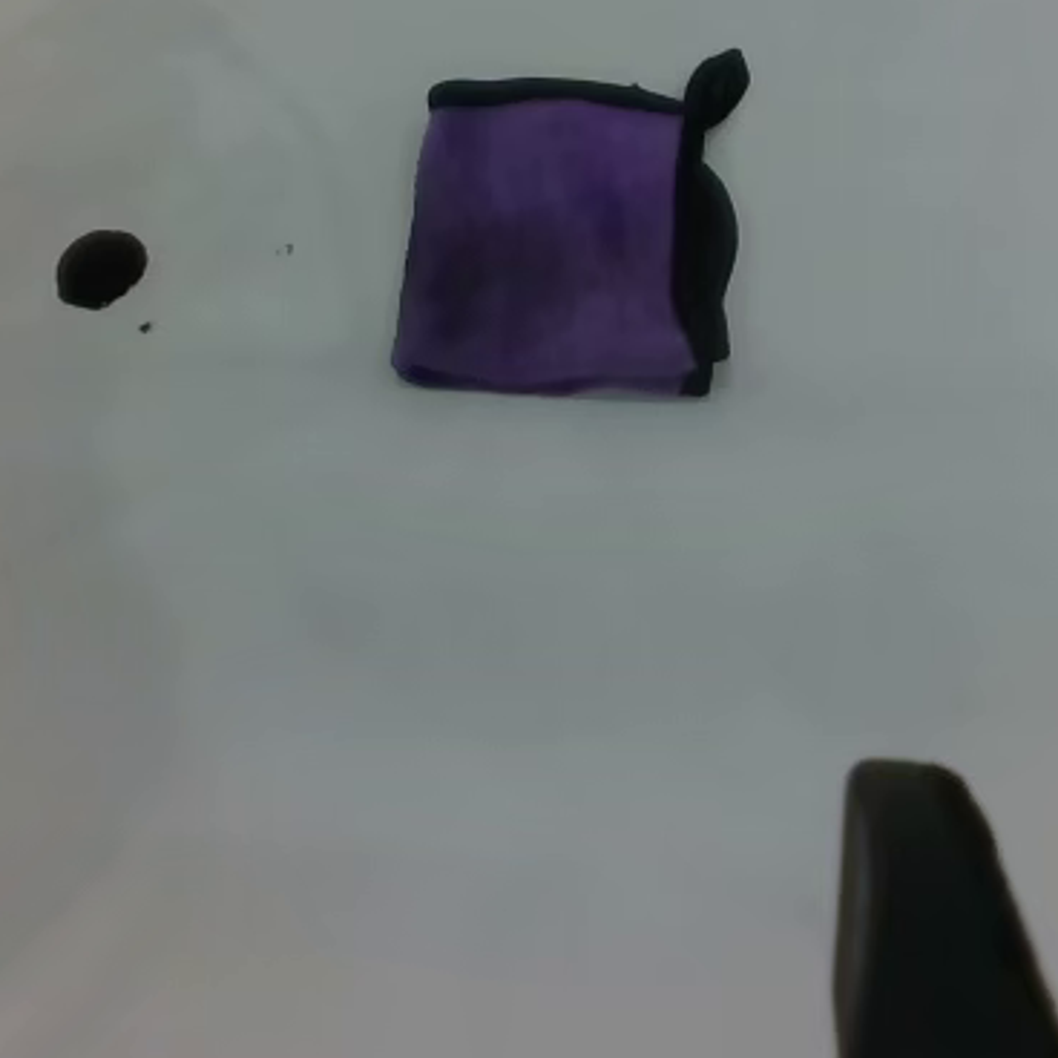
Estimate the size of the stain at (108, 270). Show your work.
True size ≈ 3.0 cm
Opposite edges: (58, 270), (145, 270)
Size in the image = 145 - 58 = 87 px
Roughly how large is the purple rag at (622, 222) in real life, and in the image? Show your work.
True size ≈ 11.0 cm
Opposite edges: (414, 207), (735, 231)
Size in the image = √((735 - 414)² + (231 - 207)²) = 322 px
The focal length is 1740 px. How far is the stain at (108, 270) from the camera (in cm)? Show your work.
Distance = focal length × true size / size in the image = 1740 × 3.0 / 87 = 60.0 cm
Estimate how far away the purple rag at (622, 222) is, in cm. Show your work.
Distance = focal length × true size / size in the image = 1740 × 11.0 / 322 = 59.4 cm
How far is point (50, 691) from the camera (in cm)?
52.8
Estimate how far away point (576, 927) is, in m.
0.48
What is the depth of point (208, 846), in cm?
49.9
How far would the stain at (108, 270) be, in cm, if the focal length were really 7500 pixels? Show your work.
Distance = focal length × true size / size in the image = 7500 × 3.0 / 87 = 258.6 cm
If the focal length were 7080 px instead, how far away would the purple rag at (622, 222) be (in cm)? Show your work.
Distance = focal length × true size / size in the image = 7080 × 11.0 / 322 = 241.9 cm
